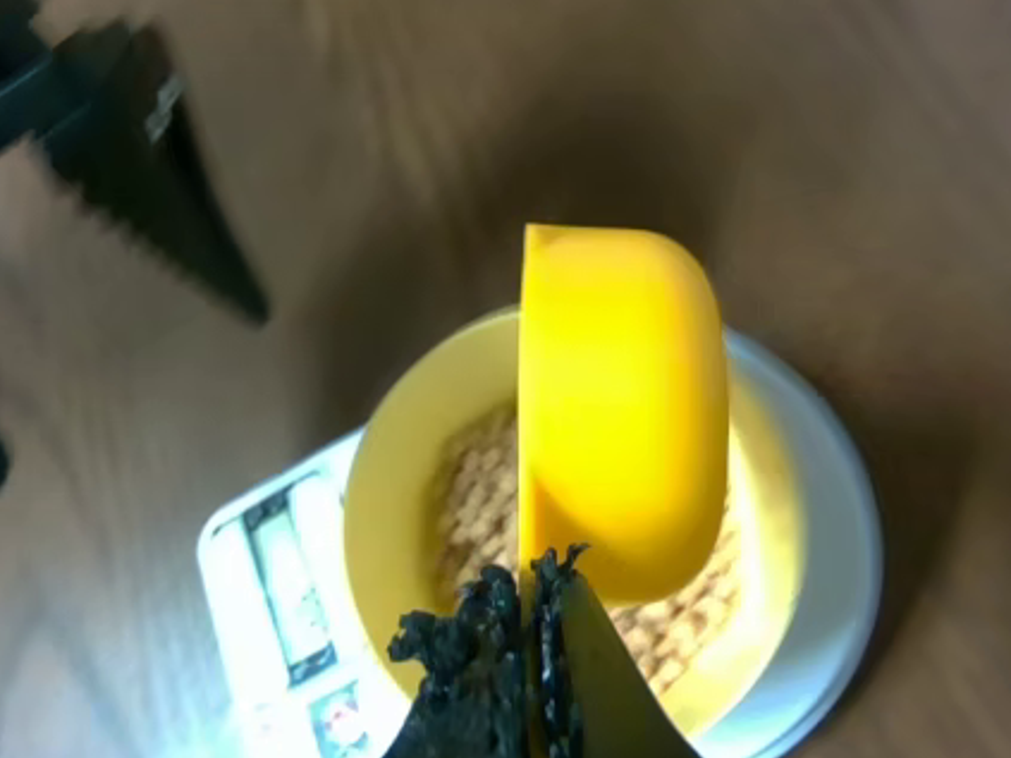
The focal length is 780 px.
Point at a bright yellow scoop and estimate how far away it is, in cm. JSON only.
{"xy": [620, 347], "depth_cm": 11.5}
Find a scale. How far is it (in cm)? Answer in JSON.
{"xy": [316, 704], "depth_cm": 25.9}
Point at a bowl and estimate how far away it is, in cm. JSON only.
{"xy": [455, 383], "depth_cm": 22.6}
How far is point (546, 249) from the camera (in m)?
0.126
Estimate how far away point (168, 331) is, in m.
0.352
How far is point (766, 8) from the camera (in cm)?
33.7
